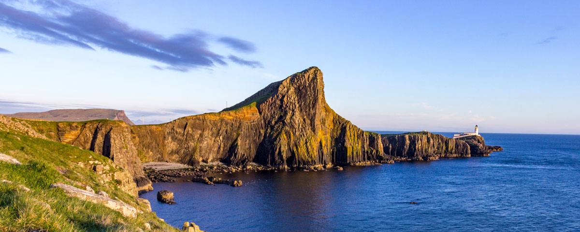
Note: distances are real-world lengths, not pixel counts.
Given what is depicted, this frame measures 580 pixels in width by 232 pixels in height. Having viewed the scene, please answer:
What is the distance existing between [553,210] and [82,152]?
284 ft

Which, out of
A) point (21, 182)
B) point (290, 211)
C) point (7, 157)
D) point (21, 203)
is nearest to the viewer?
point (21, 203)

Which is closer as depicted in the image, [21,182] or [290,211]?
[21,182]

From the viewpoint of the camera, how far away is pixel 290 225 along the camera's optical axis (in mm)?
52469

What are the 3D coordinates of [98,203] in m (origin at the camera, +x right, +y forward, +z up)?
(-7.80, 12.62, -3.57)

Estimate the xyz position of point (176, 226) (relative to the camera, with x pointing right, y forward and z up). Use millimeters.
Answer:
(-17948, 48875, -17490)

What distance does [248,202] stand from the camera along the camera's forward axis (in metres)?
67.2

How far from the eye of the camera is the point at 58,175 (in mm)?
16156

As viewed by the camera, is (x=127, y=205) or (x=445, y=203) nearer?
(x=127, y=205)

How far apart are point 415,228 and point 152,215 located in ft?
141

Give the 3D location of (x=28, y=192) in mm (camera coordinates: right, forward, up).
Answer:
(-8244, 9781, -2417)

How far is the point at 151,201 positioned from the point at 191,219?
15.6 m

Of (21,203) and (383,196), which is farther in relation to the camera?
(383,196)

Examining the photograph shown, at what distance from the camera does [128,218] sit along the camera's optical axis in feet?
43.9

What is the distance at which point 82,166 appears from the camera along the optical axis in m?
42.0

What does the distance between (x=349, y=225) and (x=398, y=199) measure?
2475 cm

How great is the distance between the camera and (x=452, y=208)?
211ft

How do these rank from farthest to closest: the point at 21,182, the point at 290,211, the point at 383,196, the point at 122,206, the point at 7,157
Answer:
1. the point at 383,196
2. the point at 290,211
3. the point at 7,157
4. the point at 122,206
5. the point at 21,182

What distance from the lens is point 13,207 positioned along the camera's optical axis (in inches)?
332

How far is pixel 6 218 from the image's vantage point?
7.81 metres

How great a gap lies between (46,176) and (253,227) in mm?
40267

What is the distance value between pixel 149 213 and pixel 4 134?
2334 cm

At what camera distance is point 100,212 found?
1117cm
